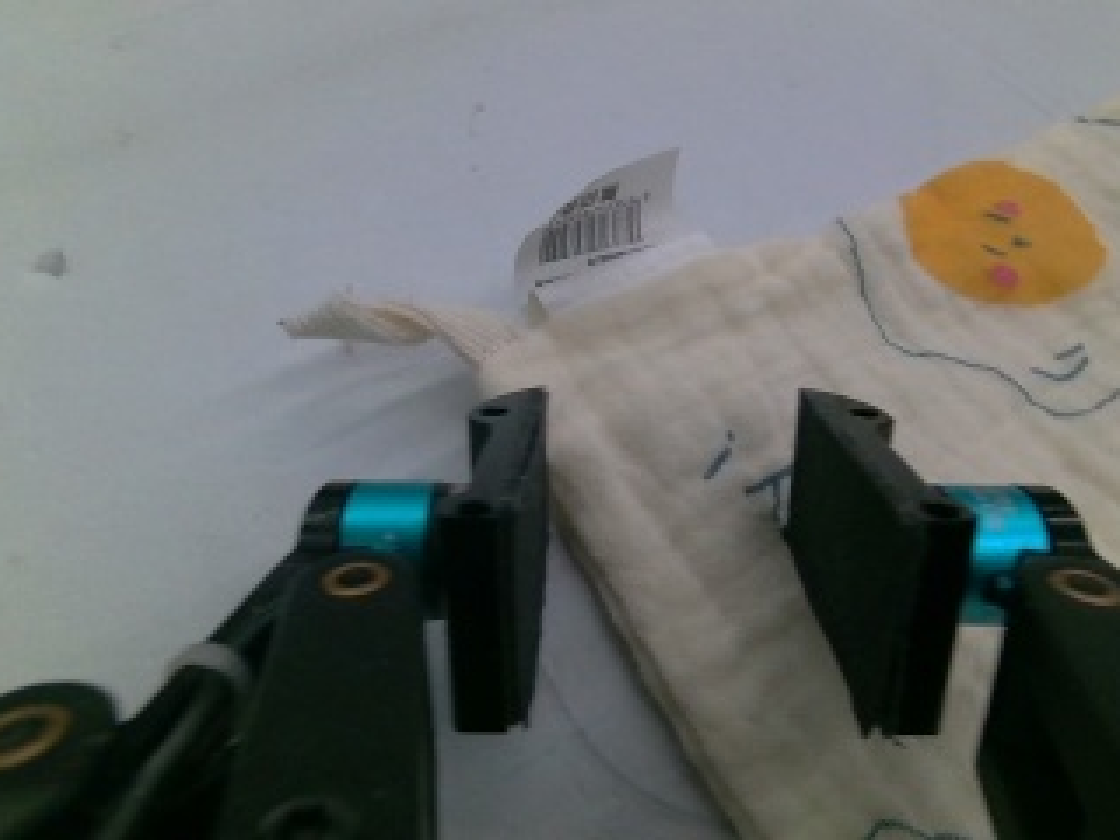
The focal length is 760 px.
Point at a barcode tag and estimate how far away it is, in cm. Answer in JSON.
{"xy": [617, 225], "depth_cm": 11.4}
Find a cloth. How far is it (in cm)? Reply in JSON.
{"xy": [1076, 306], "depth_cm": 13.6}
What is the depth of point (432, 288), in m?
0.136
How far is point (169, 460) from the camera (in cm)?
11.8
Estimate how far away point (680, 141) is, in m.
0.155
